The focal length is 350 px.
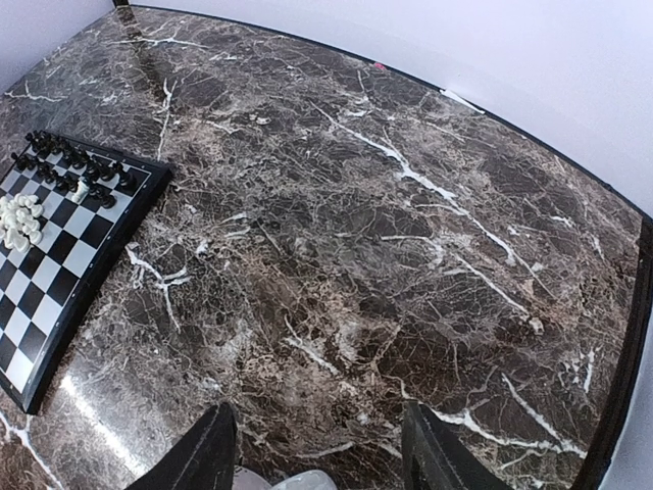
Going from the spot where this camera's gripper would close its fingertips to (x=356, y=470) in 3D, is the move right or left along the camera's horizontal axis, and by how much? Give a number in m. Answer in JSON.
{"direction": "right", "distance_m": 0.028}

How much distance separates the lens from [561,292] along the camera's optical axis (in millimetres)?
268

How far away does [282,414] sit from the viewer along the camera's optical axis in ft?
0.775

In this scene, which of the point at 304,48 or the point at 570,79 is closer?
the point at 570,79

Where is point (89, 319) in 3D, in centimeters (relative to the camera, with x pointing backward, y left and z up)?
(-27.3, 21.1, -6.8)

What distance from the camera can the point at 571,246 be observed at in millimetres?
289

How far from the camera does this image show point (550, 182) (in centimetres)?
32.5

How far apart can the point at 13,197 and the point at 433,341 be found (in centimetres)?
50.4

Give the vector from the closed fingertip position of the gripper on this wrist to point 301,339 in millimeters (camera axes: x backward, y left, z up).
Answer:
(-169, 12, -20)

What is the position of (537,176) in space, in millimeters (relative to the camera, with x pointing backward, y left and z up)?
(-329, -243, 77)

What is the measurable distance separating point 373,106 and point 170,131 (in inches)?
9.52

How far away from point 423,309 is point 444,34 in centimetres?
32.9

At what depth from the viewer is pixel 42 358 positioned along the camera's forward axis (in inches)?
9.36

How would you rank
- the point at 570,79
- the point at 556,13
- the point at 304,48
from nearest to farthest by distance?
the point at 556,13
the point at 570,79
the point at 304,48

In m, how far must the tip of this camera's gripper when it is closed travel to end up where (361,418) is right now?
0.161

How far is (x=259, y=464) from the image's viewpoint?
0.716ft

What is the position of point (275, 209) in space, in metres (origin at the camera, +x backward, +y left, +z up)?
(-0.319, 0.038, 0.033)

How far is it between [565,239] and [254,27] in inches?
21.25

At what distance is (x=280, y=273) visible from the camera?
28.9 centimetres

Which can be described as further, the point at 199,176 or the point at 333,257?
the point at 199,176

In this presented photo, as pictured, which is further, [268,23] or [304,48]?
[268,23]

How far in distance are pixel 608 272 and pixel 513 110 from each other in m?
0.230

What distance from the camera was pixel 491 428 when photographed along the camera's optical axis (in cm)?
22.1

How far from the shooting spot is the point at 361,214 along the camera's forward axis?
31.2 centimetres

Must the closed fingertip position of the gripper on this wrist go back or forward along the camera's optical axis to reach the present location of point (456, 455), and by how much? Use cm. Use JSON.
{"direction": "back", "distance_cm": 3.0}

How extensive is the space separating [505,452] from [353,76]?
0.437 m

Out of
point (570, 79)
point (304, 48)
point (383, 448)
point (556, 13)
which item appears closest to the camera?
point (383, 448)
